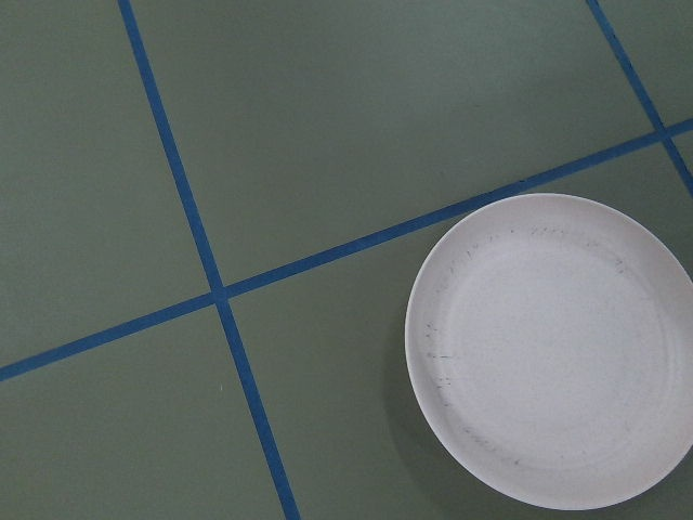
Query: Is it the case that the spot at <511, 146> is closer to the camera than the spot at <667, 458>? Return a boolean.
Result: False
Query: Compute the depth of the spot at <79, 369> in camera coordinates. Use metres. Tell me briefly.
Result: 0.385 metres or so.
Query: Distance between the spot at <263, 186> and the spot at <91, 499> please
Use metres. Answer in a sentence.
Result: That's roughly 0.269 metres.
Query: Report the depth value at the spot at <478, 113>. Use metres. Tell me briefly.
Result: 0.439 metres, roughly.
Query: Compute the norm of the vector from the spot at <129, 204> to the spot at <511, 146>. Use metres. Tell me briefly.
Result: About 0.325 metres, straight-line.
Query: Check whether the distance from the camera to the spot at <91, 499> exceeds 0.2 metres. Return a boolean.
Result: True
